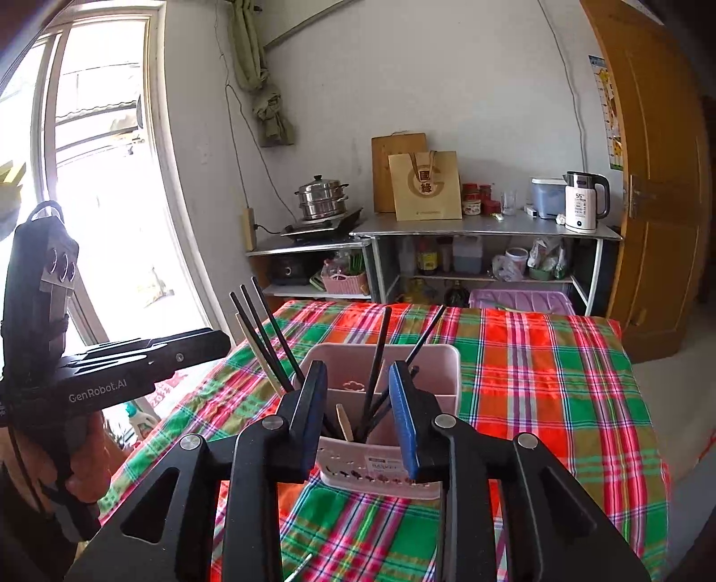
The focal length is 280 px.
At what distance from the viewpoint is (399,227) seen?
1.16 meters

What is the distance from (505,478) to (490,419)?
290 millimetres

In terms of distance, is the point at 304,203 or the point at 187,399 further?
the point at 304,203

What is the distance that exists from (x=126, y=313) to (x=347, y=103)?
346.6 cm

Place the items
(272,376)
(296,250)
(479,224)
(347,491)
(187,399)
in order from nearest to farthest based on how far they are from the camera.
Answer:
1. (272,376)
2. (347,491)
3. (187,399)
4. (479,224)
5. (296,250)

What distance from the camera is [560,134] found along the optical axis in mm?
927

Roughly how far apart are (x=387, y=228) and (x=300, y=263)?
56.7 cm

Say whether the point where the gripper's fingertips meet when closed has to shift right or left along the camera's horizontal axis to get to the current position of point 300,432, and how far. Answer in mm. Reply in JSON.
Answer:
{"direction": "left", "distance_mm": 18}

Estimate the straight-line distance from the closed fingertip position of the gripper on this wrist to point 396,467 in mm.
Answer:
143

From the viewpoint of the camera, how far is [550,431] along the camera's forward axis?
0.829ft

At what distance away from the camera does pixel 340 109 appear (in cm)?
133.0

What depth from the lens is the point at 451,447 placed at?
0.07 m

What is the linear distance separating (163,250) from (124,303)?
3.019 ft

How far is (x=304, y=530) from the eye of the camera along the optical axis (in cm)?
21.4

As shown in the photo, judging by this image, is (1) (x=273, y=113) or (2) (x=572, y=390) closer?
(2) (x=572, y=390)

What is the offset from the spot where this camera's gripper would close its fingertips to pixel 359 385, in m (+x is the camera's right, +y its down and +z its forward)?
(0.003, 0.054, 0.156)

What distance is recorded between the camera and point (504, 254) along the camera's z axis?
53.13 inches

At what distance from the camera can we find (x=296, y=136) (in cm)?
149.4

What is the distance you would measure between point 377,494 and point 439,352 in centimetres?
17.2

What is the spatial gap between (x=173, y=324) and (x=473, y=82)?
10.496ft

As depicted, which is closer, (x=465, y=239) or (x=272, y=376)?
(x=272, y=376)

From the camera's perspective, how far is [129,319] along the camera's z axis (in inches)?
102.73

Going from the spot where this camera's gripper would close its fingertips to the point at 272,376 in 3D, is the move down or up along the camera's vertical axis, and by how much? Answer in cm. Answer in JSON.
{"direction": "down", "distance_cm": 3.0}

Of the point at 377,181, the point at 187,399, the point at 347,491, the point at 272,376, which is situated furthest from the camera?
the point at 377,181

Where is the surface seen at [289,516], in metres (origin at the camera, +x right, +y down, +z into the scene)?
(-0.074, 0.240, 0.231)

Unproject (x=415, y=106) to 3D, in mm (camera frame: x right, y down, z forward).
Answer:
(319, -1041, 1189)

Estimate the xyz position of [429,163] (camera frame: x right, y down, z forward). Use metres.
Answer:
(0.325, -0.606, 1.078)
